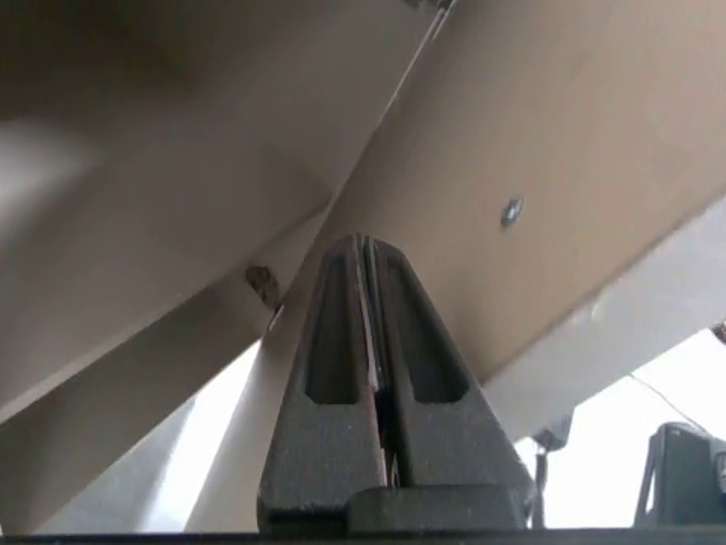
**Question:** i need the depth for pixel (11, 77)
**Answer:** Around 0.392 m.

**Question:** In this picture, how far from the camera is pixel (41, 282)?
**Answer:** Depth: 0.298 m.

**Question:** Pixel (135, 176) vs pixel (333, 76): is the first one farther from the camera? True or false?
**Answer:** False.

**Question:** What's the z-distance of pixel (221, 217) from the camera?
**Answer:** It's about 0.412 m away.

